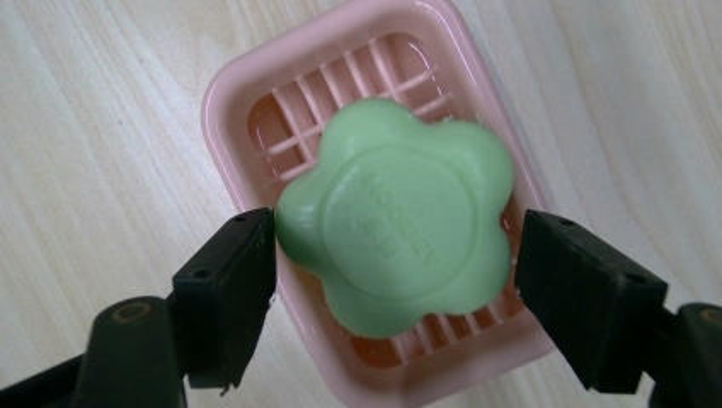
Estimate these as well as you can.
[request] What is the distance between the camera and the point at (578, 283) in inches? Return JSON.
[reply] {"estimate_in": 2.9}
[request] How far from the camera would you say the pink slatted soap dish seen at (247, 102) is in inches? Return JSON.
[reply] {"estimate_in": 4.7}
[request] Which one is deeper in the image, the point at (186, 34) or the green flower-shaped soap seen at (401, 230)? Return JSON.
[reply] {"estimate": "point at (186, 34)"}
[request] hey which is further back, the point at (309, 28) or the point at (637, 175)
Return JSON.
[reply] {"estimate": "point at (637, 175)"}
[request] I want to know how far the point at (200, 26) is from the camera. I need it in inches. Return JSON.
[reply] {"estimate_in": 5.6}
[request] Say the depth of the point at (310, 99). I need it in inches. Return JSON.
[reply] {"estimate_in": 5.0}
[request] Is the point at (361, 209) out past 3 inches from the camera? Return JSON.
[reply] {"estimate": true}
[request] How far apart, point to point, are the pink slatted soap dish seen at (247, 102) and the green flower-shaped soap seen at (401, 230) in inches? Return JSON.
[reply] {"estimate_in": 2.6}
